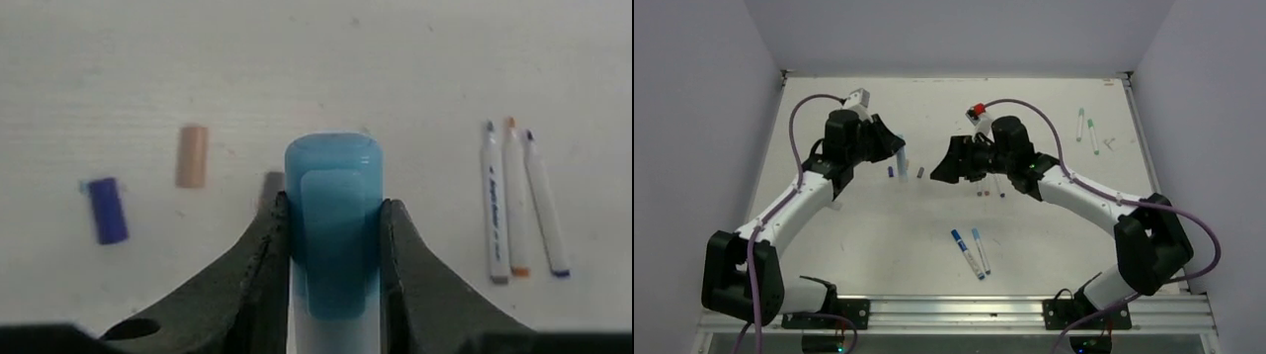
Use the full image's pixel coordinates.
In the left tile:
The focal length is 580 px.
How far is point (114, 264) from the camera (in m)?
0.270
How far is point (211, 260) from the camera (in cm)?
29.5
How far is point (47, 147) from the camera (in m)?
0.260
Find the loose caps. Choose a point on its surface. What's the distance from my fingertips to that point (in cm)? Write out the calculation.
Where the fingertips would meet: at (342, 203), depth ≈ 14.8 cm
Loose caps: at (107, 212), depth ≈ 26.4 cm
Ahead = object depth − fingertip depth = 26.4 − 14.8 = 11.6 cm
Right of the fingertips ≈ -11.5 cm
Down from the fingertips ≈ 2.3 cm
Straight-line distance = √(ahead² + right² + down²) = √(11.6² + (-11.5)² + 2.3²) = 16.5 cm
